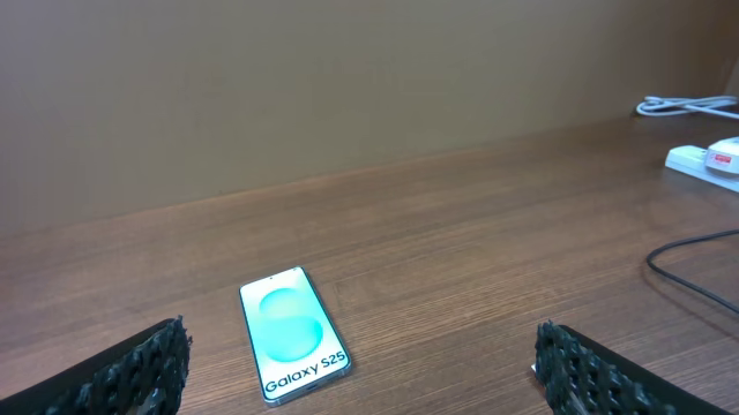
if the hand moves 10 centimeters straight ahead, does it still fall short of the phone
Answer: Yep.
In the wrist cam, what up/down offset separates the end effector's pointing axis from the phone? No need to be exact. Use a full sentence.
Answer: The up/down offset of the phone from the tool axis, in the end effector's frame, is 17 centimeters down.
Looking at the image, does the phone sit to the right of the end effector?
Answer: Nope.
